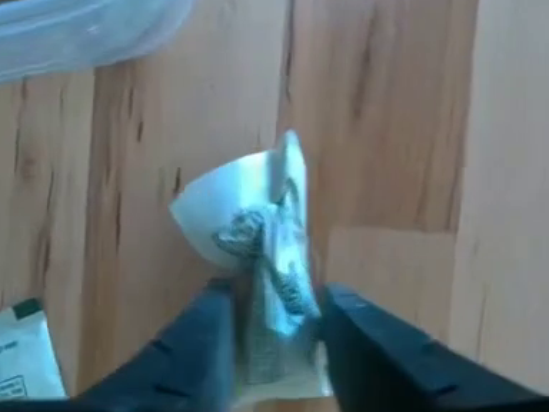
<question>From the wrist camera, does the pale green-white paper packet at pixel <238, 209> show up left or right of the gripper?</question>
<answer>left</answer>
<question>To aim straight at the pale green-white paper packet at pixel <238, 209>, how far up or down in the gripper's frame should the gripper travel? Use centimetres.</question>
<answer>2.5 up</answer>
